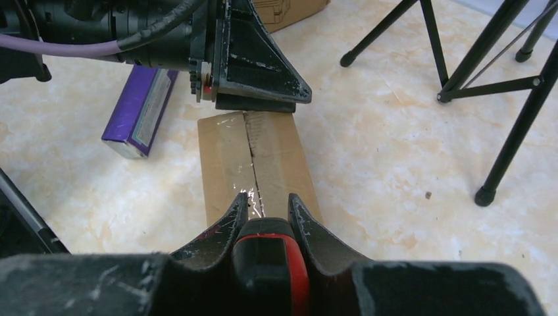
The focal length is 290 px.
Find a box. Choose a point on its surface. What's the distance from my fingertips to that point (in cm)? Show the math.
Where the fingertips would meet: at (271, 199), depth: about 14.9 cm
Box: at (253, 157), depth: about 26.3 cm
Forward = object depth - fingertip depth = 26.3 - 14.9 = 11.4 cm
Right of the fingertips: about -2.0 cm
Down from the fingertips: about -2.3 cm
Straight-line distance = sqrt(forward^2 + right^2 + down^2) = sqrt(11.4^2 + (-2.0)^2 + (-2.3)^2) = 11.8 cm
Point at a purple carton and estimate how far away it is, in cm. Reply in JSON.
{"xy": [130, 130], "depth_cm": 37.0}
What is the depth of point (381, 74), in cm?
44.7
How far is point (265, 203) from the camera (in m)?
0.24
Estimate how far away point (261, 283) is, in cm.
6.3
